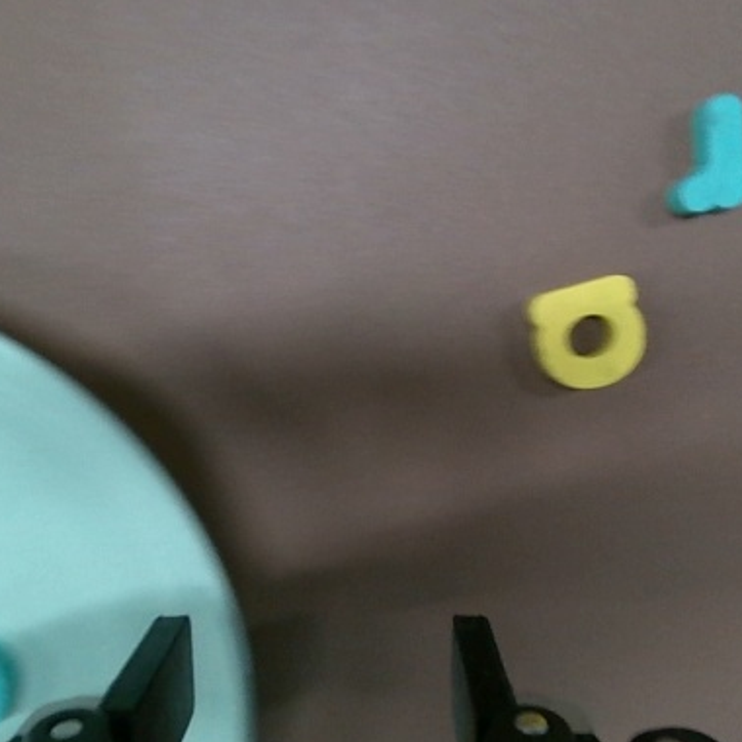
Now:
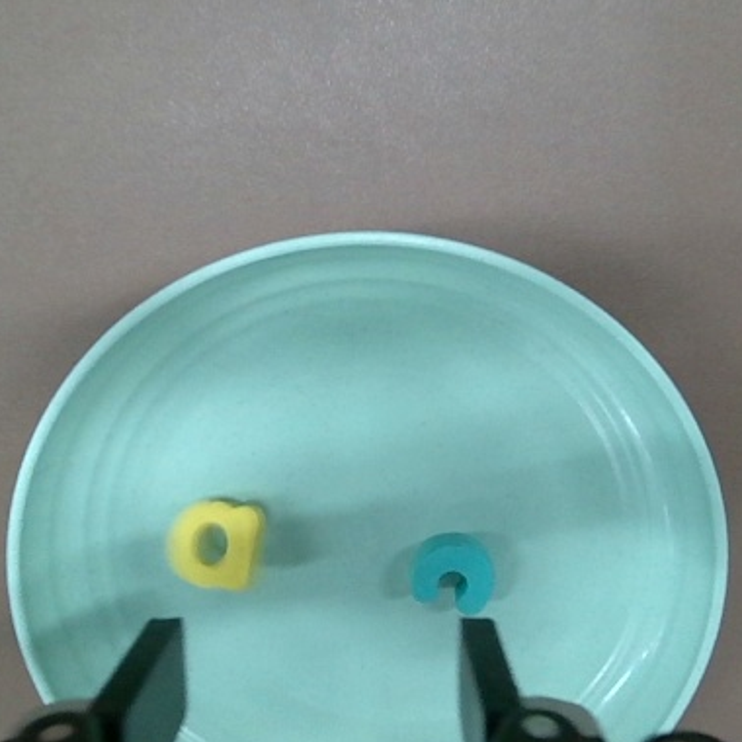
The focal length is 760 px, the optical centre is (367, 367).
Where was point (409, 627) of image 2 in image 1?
out of view
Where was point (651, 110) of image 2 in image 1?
[133, 114]
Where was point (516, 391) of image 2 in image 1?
[5, 455]
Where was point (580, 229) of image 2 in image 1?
[71, 258]
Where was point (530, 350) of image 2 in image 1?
[4, 405]
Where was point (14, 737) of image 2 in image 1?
on the gripper
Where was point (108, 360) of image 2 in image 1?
out of view
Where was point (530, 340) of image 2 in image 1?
out of view
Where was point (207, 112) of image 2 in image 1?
out of view
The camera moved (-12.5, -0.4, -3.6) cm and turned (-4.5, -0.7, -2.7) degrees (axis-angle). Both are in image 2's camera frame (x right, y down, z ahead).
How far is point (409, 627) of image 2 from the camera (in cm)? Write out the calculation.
Same point in image 1: out of view, so can't triangulate
Estimated depth: about 23.3 cm
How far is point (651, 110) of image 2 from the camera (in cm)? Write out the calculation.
Same point in image 1: (133, 114)
Lens distortion: small
Corrected for the turn = (133, 114) rotated by (4.5, 0.7, 2.7) degrees = (150, 36)
Shift in x = 150 - 651 = -501 px
Pixels from centre = 150 - 367 = -217 px
Depth = (focal length * move right - pixels from centre * move ahead) / shift = (760 * (-12.5) - (-217) * (-3.6)) / (-501) = (-9500 - 781.2) / (-501) = -10281.2 / (-501) = 20.5 cm
